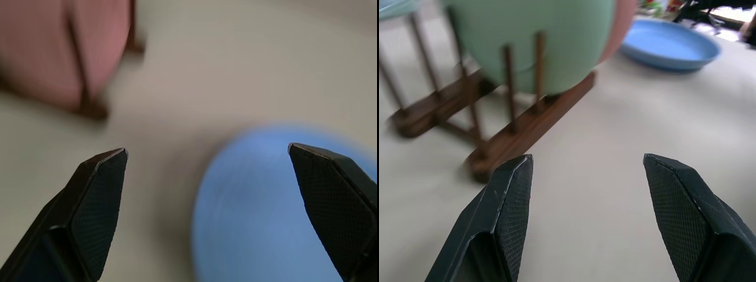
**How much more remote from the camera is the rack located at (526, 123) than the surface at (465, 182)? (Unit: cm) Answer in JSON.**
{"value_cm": 3.5}

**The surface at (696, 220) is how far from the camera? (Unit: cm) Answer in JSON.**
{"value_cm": 6.3}

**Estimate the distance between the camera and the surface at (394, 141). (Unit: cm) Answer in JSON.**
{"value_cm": 21.3}

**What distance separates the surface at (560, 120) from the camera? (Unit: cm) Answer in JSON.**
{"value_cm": 26.2}

